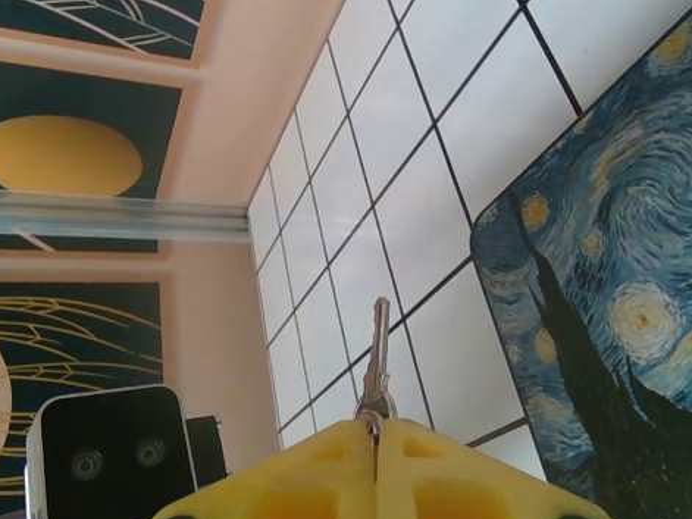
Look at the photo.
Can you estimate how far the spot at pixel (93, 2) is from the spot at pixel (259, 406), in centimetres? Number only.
47.7

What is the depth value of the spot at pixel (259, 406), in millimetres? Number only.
725

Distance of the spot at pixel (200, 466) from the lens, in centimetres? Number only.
19.0

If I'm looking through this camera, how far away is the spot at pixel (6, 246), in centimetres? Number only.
72.7

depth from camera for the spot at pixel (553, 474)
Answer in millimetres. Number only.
195

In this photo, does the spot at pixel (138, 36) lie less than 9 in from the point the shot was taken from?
Nope.

